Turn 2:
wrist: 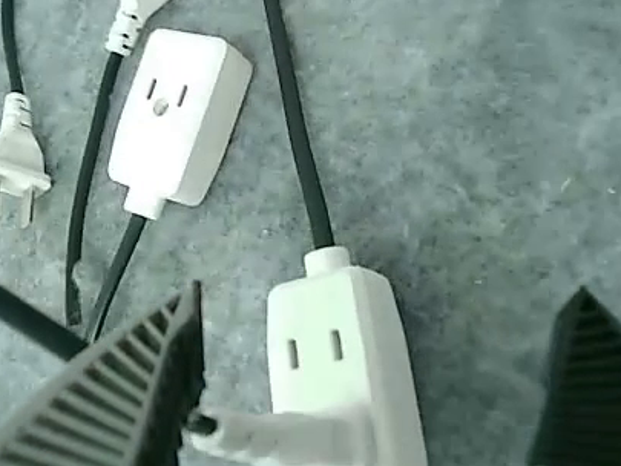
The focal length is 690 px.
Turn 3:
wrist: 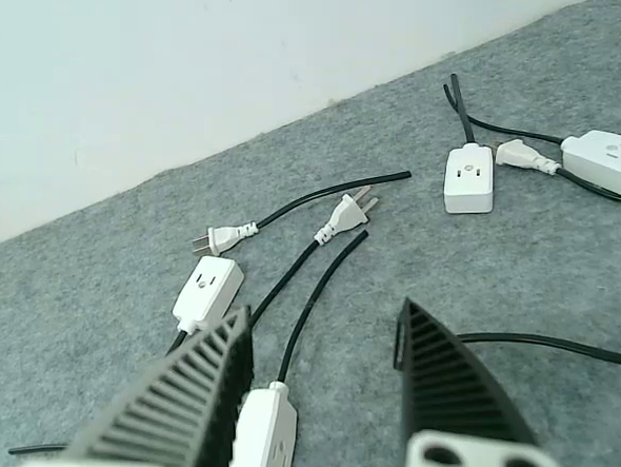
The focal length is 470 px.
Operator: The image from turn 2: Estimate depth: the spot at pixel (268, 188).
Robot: About 0.204 m.
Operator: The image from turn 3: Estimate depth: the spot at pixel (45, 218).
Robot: About 0.481 m.
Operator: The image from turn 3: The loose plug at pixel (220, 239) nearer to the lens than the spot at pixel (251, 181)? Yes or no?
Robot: Yes.
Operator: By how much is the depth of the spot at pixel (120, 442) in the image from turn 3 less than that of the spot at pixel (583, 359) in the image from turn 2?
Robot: 0.023 m.
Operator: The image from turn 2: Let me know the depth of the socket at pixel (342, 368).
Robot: About 0.160 m.
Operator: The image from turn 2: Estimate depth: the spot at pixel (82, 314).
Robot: About 0.224 m.
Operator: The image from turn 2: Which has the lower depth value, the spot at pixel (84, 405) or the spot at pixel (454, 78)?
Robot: The spot at pixel (84, 405).
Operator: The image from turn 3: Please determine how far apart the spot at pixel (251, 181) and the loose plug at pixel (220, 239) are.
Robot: About 0.084 m.
